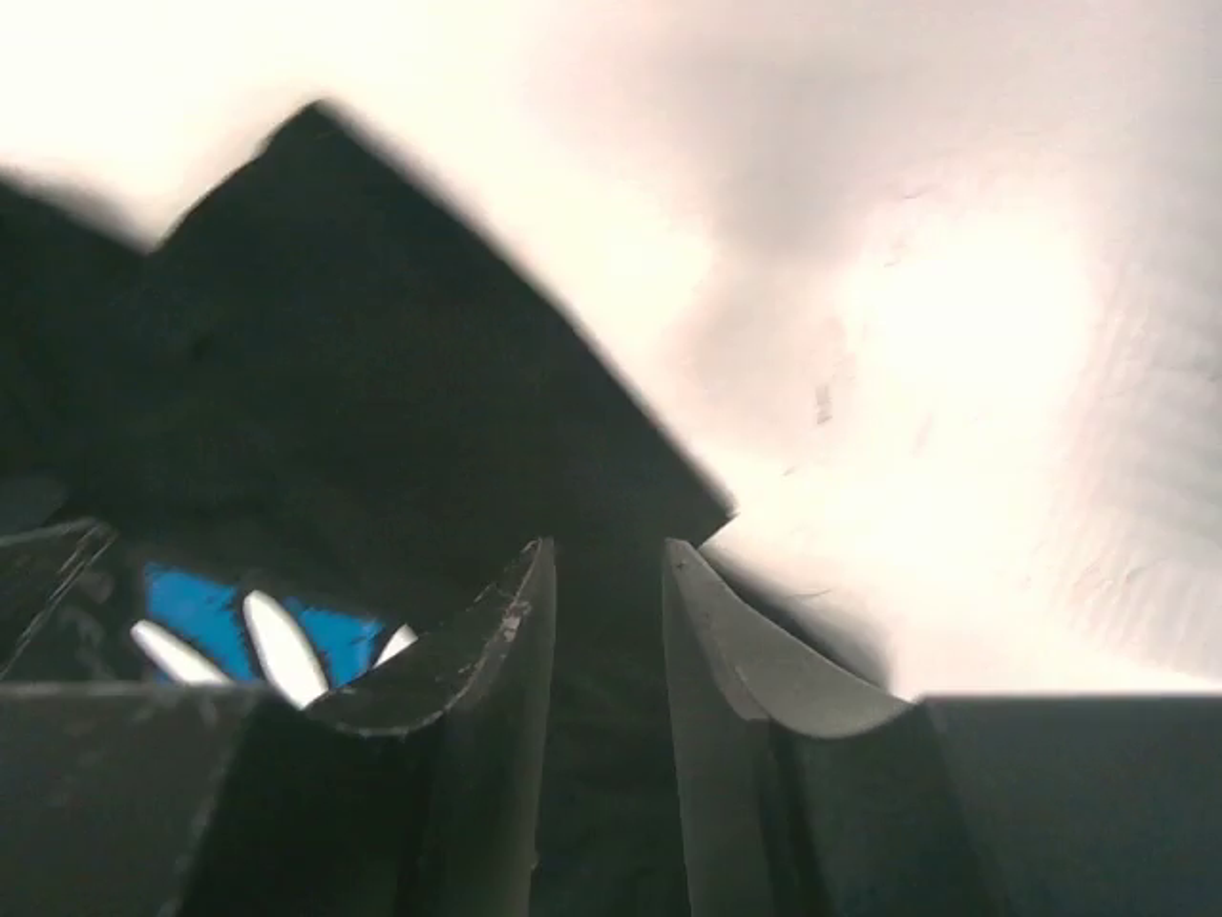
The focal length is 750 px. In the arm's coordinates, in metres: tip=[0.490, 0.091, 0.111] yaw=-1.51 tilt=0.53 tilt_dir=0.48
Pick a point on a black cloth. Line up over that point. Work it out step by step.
Black cloth: pixel (325, 396)
Where the gripper would land: (678, 412)
Error right in the picture ≈ -0.122 m
Error up in the picture ≈ -0.002 m
Picture right, in the arm's axes = (cos(yaw), sin(yaw)) = (cos(-1.51), sin(-1.51)) = (0.061, -0.998)
Picture up, in the arm's axes = (-sin(yaw), cos(yaw)) = (0.998, 0.061)
Move = error right · picture right + error up · picture up = -0.122 · (0.061, -0.998) + (-0.002) · (0.998, 0.061) = (-0.009, 0.122) m
New position = tip + move = (0.490, 0.091) + (-0.009, 0.122) = (0.481, 0.213) m
Distance to move = √((-0.009)² + 0.122²) = 0.122 m
Lined up before moving (within 0.02 m)? 0.122 ≥ 0.02, so no
